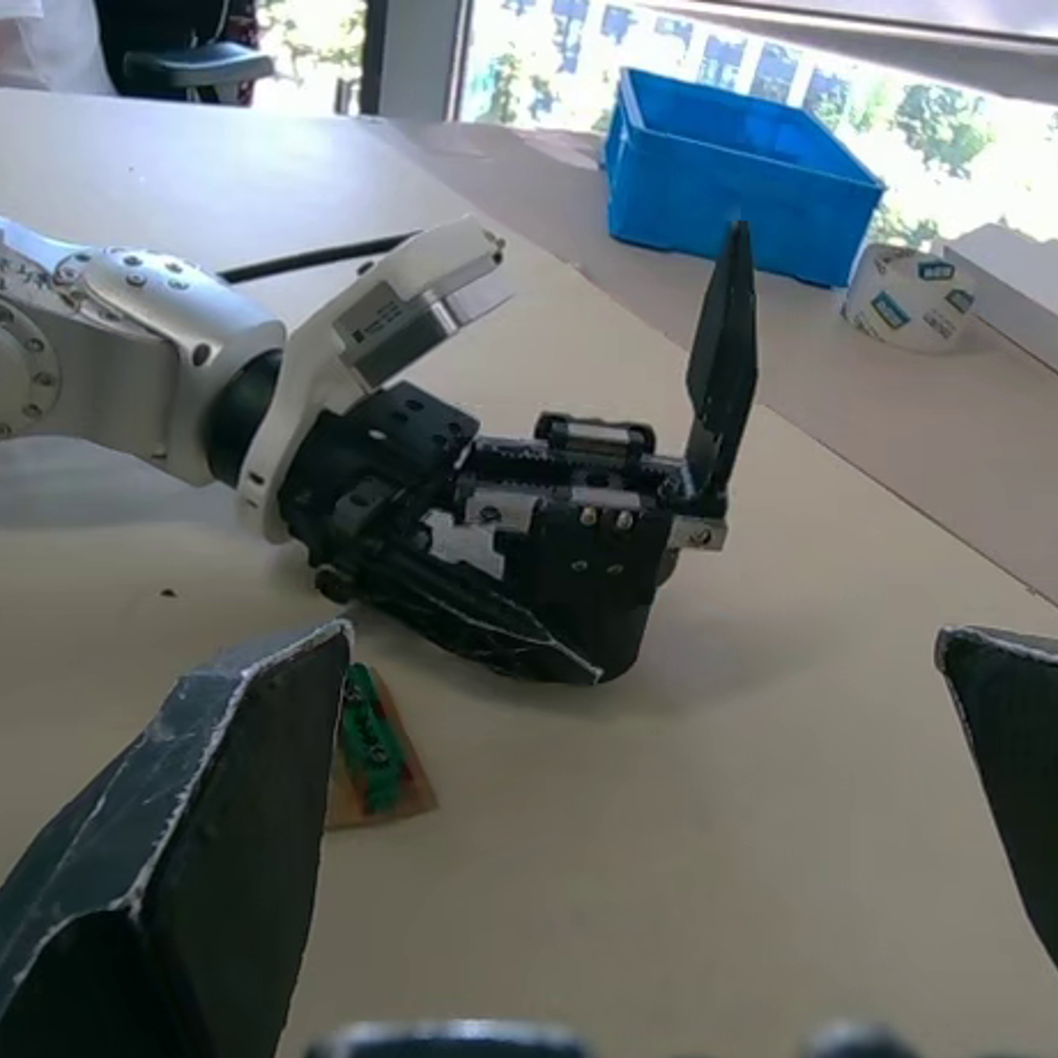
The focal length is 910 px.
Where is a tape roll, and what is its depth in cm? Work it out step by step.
Pixel: (911, 297)
Edge pixels: (852, 282), (969, 316)
Apparent size = sqrt((969 - 852)**2 + (316 - 282)**2) = 122 px
Actual size ~ 8.0 cm
Distance from the camera = focal length * actual size / apparent size = 910 * 8.0 / 122 = 59.7 cm
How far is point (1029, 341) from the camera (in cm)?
66.8
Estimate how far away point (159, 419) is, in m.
0.27
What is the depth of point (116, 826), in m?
0.06
